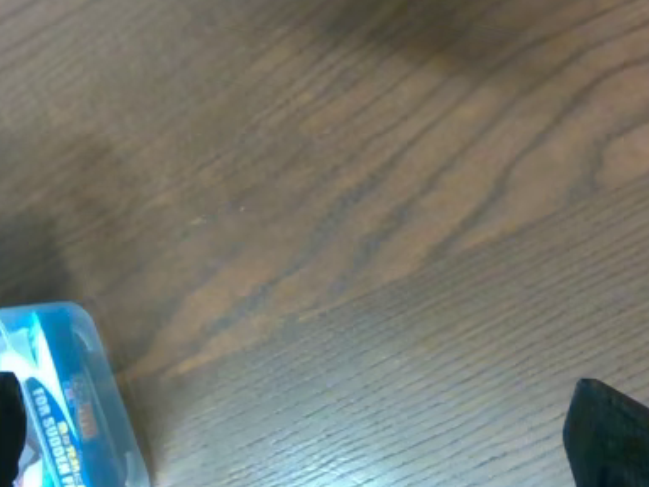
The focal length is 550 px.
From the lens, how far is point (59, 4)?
0.28 m

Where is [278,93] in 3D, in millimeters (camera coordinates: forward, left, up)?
(260, 23, 72)

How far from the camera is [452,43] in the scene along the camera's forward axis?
246mm

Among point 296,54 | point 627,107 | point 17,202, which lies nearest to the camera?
point 627,107

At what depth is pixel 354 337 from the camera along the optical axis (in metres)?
0.26

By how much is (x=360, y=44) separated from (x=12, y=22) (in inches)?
7.64

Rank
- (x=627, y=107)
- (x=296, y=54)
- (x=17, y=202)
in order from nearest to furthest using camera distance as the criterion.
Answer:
1. (x=627, y=107)
2. (x=296, y=54)
3. (x=17, y=202)

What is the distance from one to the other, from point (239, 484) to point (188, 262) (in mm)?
110

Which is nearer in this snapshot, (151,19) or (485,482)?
(485,482)

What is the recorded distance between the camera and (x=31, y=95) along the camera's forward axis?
0.28 m

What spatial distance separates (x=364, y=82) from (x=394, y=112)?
0.02 metres

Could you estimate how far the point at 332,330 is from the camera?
0.26 metres

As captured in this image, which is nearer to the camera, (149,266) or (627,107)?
(627,107)

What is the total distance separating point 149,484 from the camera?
27.3cm

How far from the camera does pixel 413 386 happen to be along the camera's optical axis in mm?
252

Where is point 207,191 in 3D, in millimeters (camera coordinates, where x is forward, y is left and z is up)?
(268, 58, 26)

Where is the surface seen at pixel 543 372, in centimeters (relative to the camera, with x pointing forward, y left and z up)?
(24.2, -9.3, -5.5)

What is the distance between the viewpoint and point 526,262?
242 mm

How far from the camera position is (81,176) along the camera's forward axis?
0.28 m

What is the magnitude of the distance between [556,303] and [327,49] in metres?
0.15

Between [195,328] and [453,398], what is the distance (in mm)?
125

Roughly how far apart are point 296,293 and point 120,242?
0.314ft

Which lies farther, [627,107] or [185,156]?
[185,156]
